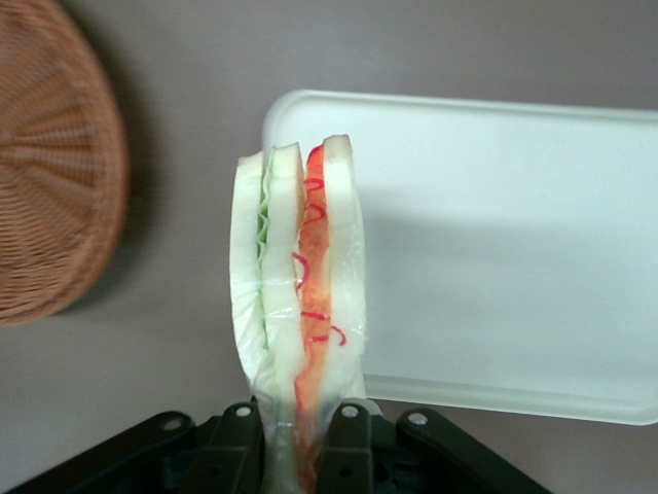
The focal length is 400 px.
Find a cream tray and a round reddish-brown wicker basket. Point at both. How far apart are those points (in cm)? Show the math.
Cream tray: pixel (513, 258), depth ~ 33.8 cm
Round reddish-brown wicker basket: pixel (51, 175), depth ~ 33.7 cm
Offset in the image plane ~ 39.9 cm
Depth offset = 33.8 - 33.7 = 0.1 cm
Distance = sqrt(offset in the image plane**2 + depth offset**2) = sqrt(39.9**2 + 0.1**2) = 39.9 cm
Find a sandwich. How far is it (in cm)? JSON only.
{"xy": [298, 289], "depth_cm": 13.7}
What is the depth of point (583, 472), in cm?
39.0
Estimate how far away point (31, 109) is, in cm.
32.4
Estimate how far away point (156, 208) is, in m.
0.350
